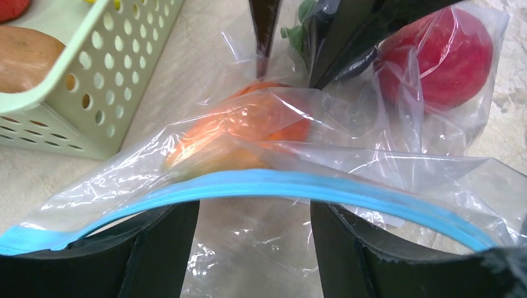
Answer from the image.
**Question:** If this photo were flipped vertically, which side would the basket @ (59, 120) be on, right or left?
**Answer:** left

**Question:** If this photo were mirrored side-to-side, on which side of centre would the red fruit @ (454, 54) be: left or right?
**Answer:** left

